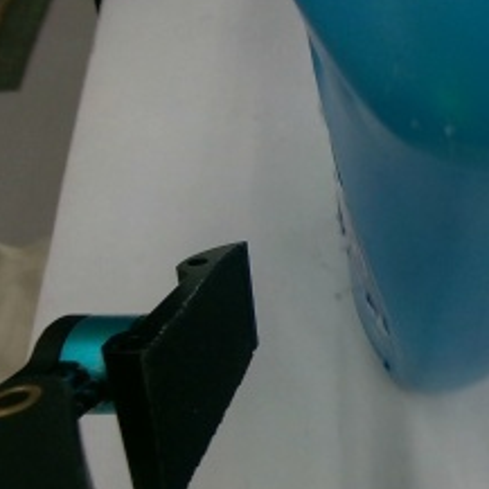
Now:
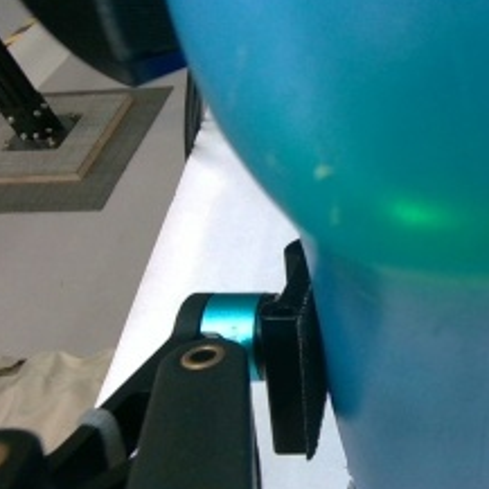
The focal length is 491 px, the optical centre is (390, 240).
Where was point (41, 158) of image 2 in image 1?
out of view
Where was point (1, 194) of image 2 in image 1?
out of view
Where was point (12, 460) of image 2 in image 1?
on the gripper
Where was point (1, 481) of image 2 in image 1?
on the gripper
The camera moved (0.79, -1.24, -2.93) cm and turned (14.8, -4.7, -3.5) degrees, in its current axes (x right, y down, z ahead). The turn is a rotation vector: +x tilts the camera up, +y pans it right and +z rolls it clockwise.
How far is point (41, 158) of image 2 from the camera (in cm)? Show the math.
Same point in image 1: out of view, so can't triangulate
Depth ≈ 162.7 cm
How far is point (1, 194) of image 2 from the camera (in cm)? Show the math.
Same point in image 1: out of view, so can't triangulate
Depth ≈ 153.3 cm
